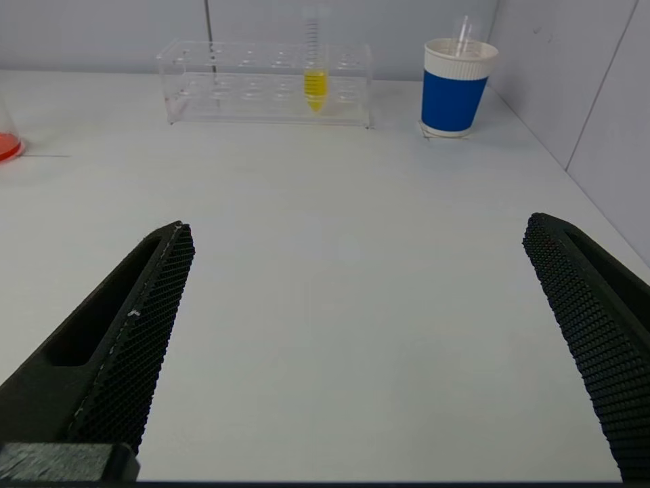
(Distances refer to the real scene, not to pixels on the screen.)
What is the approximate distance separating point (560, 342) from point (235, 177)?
0.300m

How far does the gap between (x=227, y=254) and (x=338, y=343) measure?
11.6cm

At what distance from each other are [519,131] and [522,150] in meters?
0.052

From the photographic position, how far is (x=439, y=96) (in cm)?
47.9

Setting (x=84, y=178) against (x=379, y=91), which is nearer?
(x=84, y=178)

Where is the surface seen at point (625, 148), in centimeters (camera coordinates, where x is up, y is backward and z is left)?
(7.8, -36.0, -24.7)

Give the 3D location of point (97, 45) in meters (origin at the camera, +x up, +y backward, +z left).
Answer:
(0.289, -0.643, 0.332)

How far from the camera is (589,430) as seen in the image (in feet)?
0.735

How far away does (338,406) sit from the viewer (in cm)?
23.2

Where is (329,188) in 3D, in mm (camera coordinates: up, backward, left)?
(51, -408, -4)

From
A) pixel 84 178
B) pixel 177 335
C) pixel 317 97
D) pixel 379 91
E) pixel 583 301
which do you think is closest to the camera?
pixel 583 301

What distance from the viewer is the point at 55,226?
35.2 cm

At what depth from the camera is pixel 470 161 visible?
1.511 feet

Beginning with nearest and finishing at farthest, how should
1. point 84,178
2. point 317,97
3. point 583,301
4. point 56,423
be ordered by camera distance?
point 56,423 → point 583,301 → point 84,178 → point 317,97

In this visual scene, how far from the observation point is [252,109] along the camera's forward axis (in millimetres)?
530

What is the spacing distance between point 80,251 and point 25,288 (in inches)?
1.80

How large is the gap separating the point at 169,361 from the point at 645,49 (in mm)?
410

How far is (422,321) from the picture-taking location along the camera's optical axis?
282 millimetres

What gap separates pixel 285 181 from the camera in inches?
16.39

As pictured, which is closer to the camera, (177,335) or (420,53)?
(177,335)

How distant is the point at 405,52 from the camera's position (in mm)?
654

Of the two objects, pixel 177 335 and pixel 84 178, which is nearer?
pixel 177 335

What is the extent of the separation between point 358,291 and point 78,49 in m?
0.607
